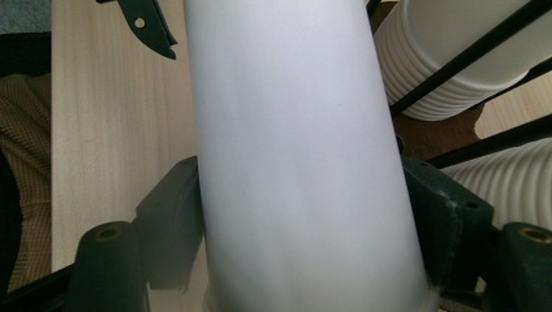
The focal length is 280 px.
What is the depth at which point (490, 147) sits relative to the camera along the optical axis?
0.108 metres

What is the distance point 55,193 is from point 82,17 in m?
0.109

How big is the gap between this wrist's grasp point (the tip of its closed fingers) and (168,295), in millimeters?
91

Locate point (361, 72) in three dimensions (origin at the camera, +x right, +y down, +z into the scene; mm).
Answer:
(19, -19, 62)

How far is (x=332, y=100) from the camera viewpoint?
57 millimetres

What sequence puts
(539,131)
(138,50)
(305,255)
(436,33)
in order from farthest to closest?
(138,50) → (436,33) → (539,131) → (305,255)

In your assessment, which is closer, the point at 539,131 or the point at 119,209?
the point at 539,131

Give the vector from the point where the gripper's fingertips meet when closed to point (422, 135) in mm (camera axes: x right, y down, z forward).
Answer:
(83, -21, 63)

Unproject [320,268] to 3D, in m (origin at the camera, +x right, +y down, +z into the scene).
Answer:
(0.009, 0.021, 0.052)

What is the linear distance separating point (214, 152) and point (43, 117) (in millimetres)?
263

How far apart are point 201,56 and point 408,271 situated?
65 mm

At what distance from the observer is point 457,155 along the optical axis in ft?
0.403

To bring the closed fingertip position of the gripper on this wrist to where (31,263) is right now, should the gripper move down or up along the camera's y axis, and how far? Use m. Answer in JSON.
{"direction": "down", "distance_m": 0.066}

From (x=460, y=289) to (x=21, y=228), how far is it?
26.4cm

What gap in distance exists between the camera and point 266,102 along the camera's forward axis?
57mm

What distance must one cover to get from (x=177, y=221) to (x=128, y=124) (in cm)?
12.4

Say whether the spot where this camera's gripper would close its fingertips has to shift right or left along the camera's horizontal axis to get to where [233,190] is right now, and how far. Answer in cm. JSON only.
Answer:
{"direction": "left", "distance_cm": 1.7}

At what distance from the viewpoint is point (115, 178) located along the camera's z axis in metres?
0.154

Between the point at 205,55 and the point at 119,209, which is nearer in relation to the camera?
the point at 205,55

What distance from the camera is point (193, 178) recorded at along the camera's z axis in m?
0.076

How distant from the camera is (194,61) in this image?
0.068 m

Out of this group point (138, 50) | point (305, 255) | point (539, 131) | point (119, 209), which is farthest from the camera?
point (138, 50)

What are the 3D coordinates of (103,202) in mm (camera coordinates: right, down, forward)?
(-92, 25, 150)

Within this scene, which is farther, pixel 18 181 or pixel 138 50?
pixel 18 181

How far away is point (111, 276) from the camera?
0.141 feet

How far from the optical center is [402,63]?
15.2 cm
